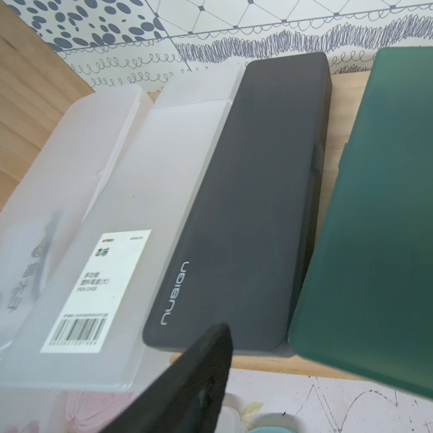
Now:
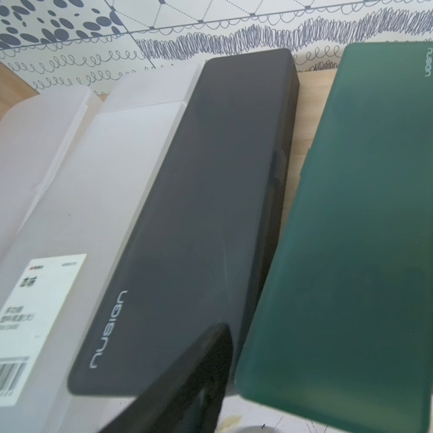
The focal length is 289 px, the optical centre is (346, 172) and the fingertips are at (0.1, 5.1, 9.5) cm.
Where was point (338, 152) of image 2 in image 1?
[374, 147]
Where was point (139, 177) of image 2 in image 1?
[193, 165]
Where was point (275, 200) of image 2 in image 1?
[315, 189]
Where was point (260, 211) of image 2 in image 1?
[304, 197]
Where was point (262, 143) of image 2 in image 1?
[303, 138]
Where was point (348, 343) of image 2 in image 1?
[388, 313]
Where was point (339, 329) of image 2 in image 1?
[379, 301]
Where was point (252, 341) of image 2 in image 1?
[301, 308]
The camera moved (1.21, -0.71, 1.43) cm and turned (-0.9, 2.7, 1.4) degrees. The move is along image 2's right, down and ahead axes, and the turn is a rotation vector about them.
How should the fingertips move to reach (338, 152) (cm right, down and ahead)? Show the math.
In image 1: (374, 147)
Lens distortion: small
With the camera's turn undone = (374, 147) rotated by (0.9, -2.7, -1.4) degrees = (360, 142)
Shift in x = 360 - 338 = 22 px
Pixels from centre = 360 - 346 = 14 px
Depth = (focal length * move right - pixels from centre * move ahead) / shift = (289 * 1.21 - 14 * 1.43) / 22 = (349.69 - 20.02) / 22 = 329.67 / 22 = 15.0 cm
Right of the camera = (x - centre x) * depth / focal length = (338 - 346) * 15.0 / 289 = -0.4 cm
Down from the camera = (y - centre y) * depth / focal length = (152 - 172) * 15.0 / 289 = -1.0 cm
From the fingertips = (right, down, depth) - fingertips = (-0.4, -1.0, 15.0) - (0.1, 5.1, 9.5) = (-0.5, -6.1, 5.5) cm
Between the fingers? no
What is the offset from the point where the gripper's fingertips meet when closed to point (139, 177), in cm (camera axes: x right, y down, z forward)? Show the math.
In image 1: (193, 165)
Lens distortion: small
With the camera's turn undone = (193, 165) rotated by (0.9, -2.7, -1.4) degrees = (175, 164)
Shift in x = 175 - 139 = 36 px
Pixels from centre = 175 - 346 = -171 px
Depth = (focal length * move right - pixels from centre * move ahead) / shift = (289 * 1.21 - (-171) * 1.43) / 36 = (349.69 - (-244.53)) / 36 = 594.22 / 36 = 16.5 cm
Right of the camera = (x - centre x) * depth / focal length = (139 - 346) * 16.5 / 289 = -11.8 cm
Down from the camera = (y - centre y) * depth / focal length = (177 - 172) * 16.5 / 289 = 0.3 cm
From the fingertips = (right, down, depth) - fingertips = (-11.8, 0.3, 16.5) - (0.1, 5.1, 9.5) = (-11.9, -4.8, 7.0) cm
Between the fingers? no
